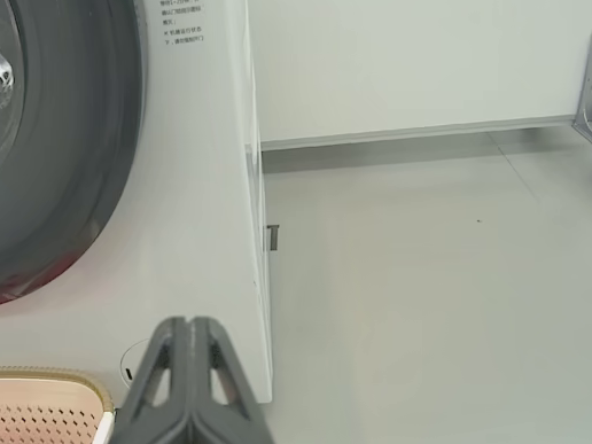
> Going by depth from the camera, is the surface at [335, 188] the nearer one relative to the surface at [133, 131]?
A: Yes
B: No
B
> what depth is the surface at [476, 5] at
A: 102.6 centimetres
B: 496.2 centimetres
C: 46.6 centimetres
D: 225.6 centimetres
A
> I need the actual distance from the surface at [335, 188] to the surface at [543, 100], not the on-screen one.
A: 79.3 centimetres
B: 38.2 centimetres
B
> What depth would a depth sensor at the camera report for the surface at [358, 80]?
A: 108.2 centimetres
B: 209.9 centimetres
A
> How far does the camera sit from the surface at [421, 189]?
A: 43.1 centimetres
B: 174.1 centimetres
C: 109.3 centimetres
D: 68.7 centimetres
C
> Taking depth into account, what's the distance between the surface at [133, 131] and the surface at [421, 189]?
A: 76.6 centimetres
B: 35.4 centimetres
A
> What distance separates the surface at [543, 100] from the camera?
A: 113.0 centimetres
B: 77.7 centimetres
A
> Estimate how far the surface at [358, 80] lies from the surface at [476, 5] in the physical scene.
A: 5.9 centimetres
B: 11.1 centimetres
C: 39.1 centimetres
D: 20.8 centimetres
D
